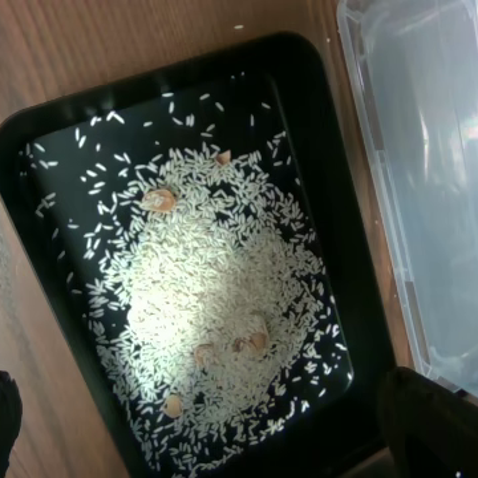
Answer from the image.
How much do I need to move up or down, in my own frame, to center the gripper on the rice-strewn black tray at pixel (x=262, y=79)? up 43 mm
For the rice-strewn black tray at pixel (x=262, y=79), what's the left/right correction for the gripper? right 43 mm
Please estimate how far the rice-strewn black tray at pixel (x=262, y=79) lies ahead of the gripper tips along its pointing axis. 224 mm
